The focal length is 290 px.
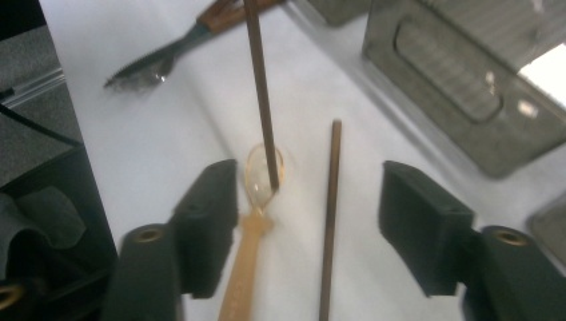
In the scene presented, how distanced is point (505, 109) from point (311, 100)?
0.425 feet

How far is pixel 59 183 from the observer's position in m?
0.347

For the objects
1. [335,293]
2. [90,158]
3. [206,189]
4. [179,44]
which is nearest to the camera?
[206,189]

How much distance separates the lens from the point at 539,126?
14.7cm

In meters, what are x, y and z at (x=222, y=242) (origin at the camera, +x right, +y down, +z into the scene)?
(-0.017, 0.023, 0.081)

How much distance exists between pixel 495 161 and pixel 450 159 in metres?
0.028

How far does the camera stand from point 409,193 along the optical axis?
0.082m

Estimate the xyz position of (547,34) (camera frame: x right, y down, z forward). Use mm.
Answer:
(224, -106, 244)

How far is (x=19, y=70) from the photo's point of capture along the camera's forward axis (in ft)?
3.804

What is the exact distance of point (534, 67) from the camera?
0.761ft

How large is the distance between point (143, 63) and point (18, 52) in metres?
1.396

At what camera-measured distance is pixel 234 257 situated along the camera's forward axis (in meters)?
0.195

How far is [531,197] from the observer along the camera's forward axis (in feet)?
0.637

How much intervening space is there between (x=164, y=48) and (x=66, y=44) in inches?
4.37

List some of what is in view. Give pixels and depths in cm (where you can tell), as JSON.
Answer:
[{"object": "spoon", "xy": [258, 214], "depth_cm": 19.8}, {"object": "held stick", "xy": [260, 94]}]

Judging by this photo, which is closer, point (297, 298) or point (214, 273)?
point (214, 273)

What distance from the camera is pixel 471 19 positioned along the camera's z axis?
258 millimetres

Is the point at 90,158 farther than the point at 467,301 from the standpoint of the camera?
Yes
